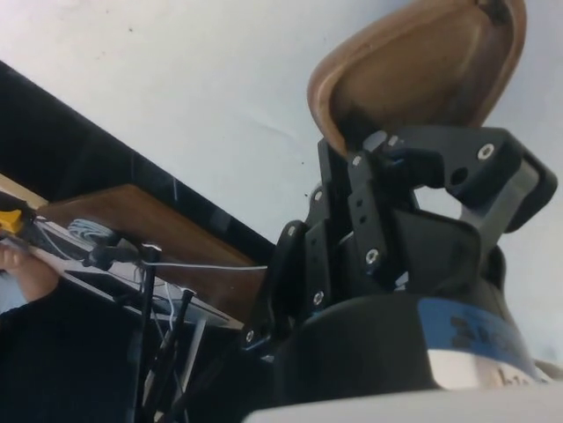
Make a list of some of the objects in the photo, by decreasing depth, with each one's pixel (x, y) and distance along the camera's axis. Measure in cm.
- yellow tool: [11, 222], 107.0 cm
- coiled grey cable: [91, 232], 102.2 cm

